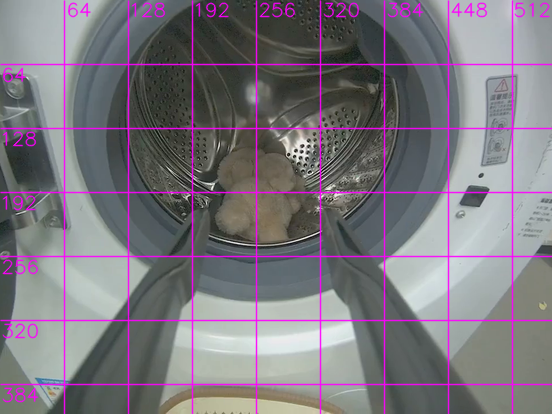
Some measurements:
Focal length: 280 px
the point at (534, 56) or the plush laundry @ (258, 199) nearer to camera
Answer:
point at (534, 56)
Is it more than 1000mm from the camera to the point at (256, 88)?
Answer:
No.
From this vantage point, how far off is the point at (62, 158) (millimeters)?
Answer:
231
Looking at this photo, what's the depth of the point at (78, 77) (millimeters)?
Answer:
200
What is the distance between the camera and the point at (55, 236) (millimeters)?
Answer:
270
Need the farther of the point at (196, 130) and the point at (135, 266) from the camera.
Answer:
point at (196, 130)
